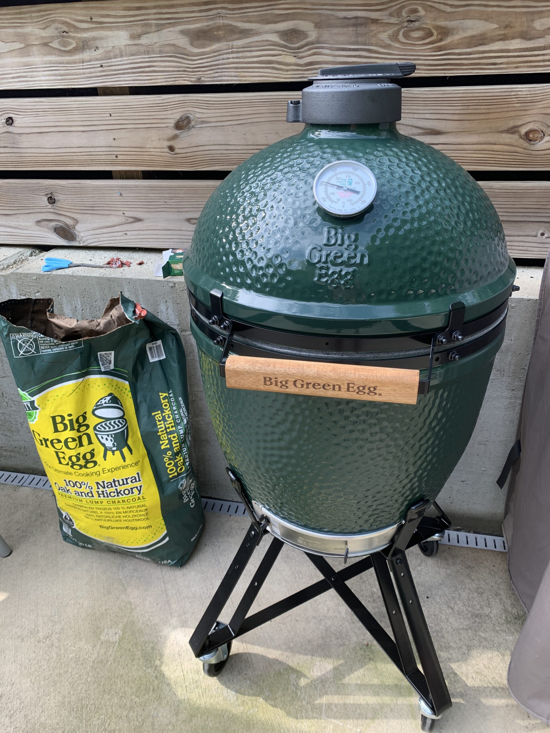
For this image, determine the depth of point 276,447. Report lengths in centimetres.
The distance between the lens and point 276,447 is 106 centimetres.
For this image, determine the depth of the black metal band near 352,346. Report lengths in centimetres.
The distance between the lens and the black metal band near 352,346 is 94 centimetres.
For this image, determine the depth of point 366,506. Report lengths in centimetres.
The distance between the lens and point 366,506 is 111 centimetres.
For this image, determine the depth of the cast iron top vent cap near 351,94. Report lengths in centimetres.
The distance between the lens and the cast iron top vent cap near 351,94 is 97 centimetres.
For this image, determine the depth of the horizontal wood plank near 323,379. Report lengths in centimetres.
The distance between the lens and the horizontal wood plank near 323,379 is 90 centimetres.
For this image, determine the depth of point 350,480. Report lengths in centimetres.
The distance between the lens and point 350,480 is 106 centimetres.
